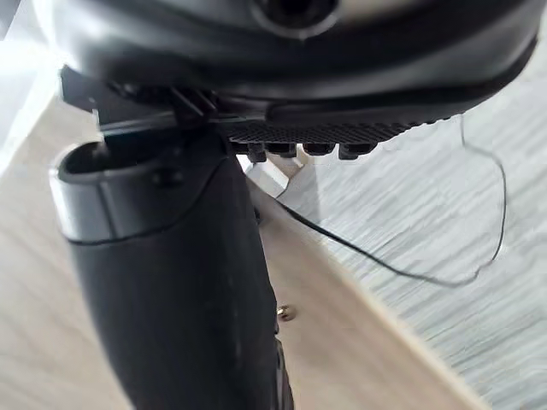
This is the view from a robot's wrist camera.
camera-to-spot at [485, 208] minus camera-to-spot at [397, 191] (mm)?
-249 mm
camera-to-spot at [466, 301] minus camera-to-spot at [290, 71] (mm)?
717 mm
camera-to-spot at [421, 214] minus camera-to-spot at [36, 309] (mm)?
947 mm
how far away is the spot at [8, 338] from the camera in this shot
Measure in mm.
119 mm
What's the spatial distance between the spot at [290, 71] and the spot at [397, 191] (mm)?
1230 mm
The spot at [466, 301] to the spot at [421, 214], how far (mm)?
393 mm
